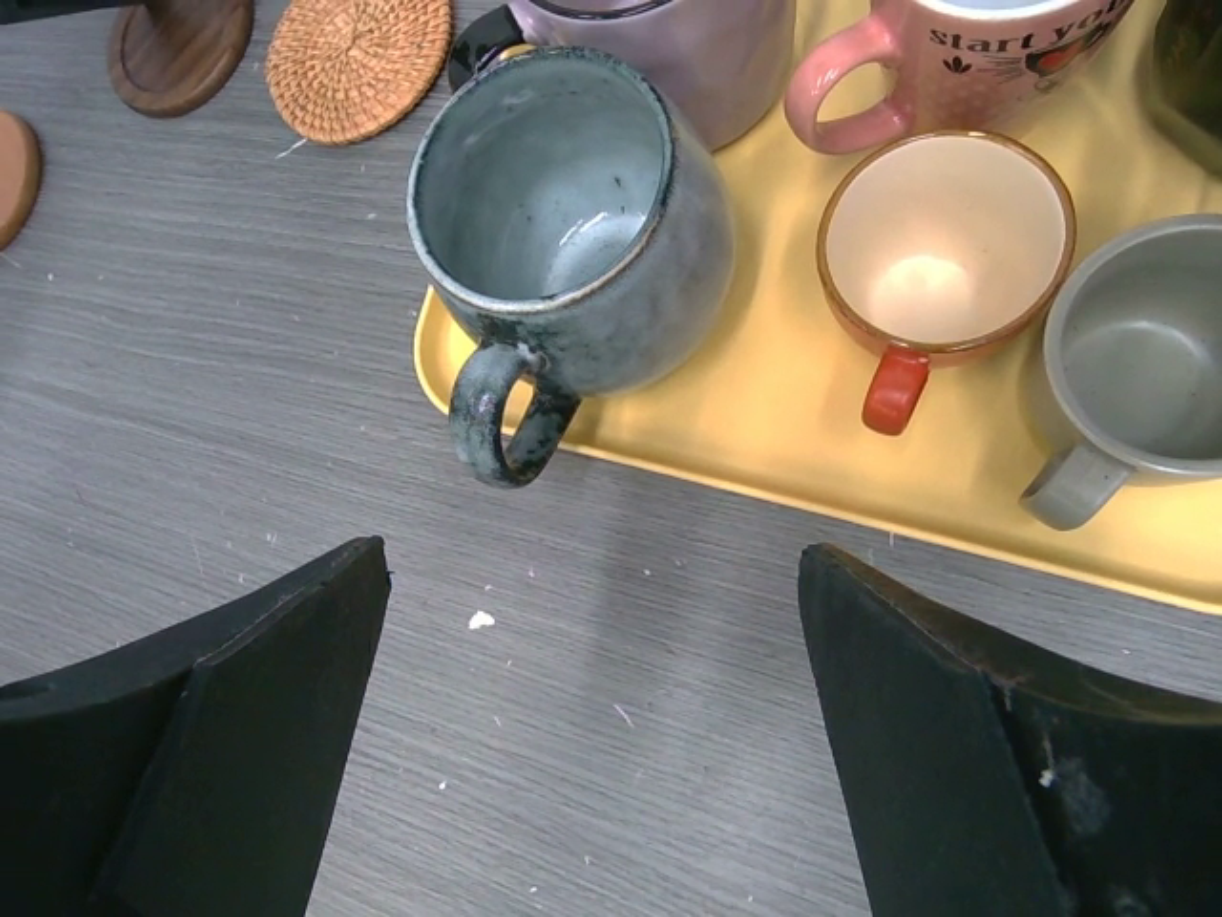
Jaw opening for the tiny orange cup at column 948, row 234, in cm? 6.6 cm
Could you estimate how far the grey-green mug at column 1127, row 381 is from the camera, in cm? 22.4 cm
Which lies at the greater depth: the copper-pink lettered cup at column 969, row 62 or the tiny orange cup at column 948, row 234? The tiny orange cup
